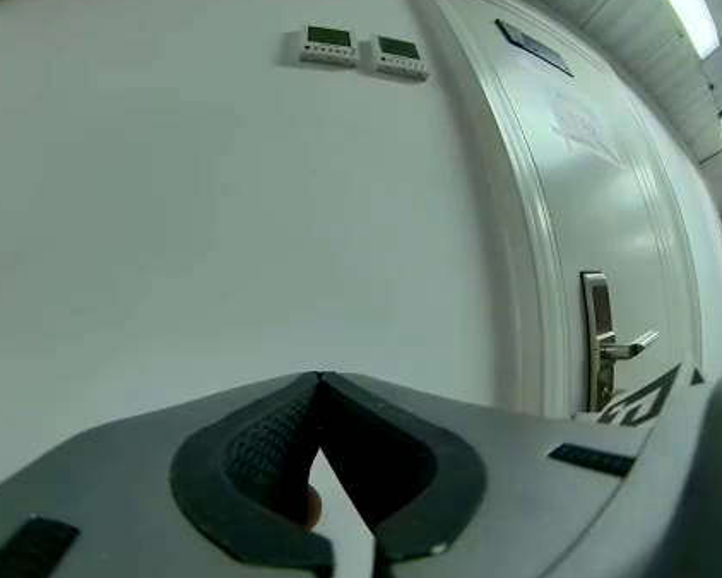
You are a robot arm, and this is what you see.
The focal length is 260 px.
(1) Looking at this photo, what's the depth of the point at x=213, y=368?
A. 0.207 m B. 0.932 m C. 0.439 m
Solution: A.
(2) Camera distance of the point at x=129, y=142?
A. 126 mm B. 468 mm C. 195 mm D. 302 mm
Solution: C.
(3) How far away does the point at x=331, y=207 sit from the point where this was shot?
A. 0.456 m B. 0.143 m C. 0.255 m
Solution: C.
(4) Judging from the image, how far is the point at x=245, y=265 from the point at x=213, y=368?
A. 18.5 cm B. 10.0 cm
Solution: B.
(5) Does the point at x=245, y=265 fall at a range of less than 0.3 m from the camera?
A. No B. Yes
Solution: B.
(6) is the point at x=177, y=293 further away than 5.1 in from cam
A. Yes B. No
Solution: A.
